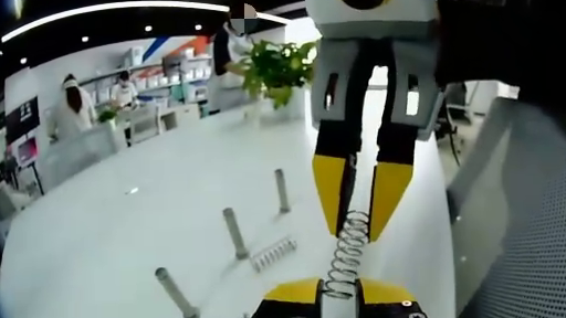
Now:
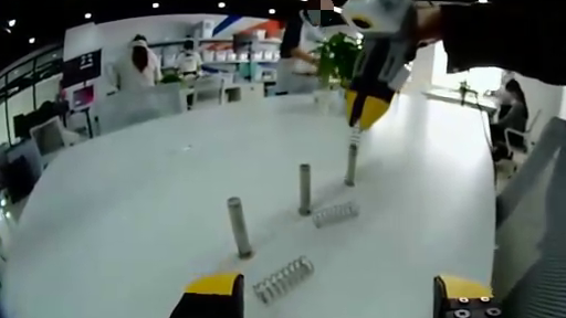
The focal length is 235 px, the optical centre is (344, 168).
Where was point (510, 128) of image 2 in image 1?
[450, 104]
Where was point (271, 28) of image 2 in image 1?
[199, 44]
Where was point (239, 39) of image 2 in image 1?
[168, 61]
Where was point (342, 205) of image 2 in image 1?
[278, 242]
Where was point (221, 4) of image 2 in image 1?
[148, 28]
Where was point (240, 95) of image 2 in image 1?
[176, 120]
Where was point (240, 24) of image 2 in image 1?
[168, 46]
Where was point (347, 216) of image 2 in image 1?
[286, 252]
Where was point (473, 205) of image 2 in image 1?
[421, 206]
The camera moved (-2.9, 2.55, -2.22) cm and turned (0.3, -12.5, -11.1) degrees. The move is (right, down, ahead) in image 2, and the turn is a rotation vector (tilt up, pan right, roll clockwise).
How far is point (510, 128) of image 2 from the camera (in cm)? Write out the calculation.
In image 1: (450, 104)
Lens distortion: too large to triangulate
Estimated depth: about 272.5 cm
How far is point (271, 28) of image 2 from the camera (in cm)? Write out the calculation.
In image 1: (199, 44)
Lens distortion: too large to triangulate
Estimated depth: about 413.7 cm
